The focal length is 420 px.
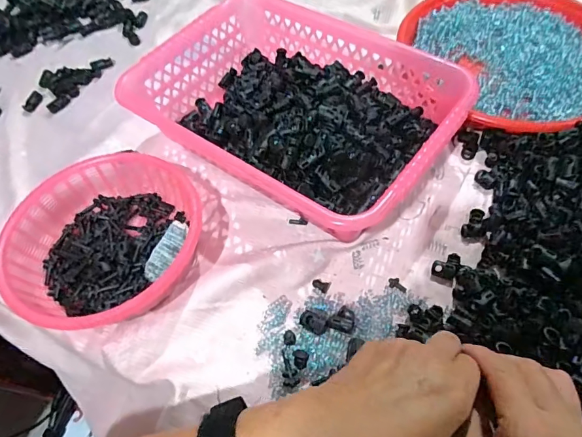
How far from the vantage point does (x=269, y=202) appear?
0.422 metres

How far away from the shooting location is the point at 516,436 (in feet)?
0.765

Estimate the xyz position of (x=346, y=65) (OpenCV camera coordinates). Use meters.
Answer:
(0.062, -0.169, 0.472)

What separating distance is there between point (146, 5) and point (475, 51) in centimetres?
47.2

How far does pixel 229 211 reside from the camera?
1.393ft

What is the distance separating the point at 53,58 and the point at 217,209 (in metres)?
0.367

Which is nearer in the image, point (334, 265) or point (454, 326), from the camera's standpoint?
point (454, 326)

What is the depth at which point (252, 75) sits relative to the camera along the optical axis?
504 millimetres

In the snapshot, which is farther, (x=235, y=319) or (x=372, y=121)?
(x=372, y=121)

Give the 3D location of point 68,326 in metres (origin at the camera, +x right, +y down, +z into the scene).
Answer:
(-0.170, 0.083, 0.329)

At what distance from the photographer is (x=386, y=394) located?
0.765 feet

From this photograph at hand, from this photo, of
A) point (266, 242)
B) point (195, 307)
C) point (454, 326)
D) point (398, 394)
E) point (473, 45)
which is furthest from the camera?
point (473, 45)

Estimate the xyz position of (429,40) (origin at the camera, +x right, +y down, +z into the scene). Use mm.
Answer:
(169, -214, 514)

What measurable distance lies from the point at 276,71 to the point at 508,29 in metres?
0.288

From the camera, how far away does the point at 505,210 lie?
0.378m

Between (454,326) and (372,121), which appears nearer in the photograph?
(454,326)

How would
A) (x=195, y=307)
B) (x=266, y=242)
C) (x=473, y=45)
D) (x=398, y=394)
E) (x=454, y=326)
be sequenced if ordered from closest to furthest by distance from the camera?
1. (x=398, y=394)
2. (x=454, y=326)
3. (x=195, y=307)
4. (x=266, y=242)
5. (x=473, y=45)

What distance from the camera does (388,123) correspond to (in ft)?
1.350

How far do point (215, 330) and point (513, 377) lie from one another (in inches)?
8.93

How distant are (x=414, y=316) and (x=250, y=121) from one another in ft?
0.803

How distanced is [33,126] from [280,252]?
1.199ft

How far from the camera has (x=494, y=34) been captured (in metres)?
0.511

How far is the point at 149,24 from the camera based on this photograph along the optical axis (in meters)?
0.629
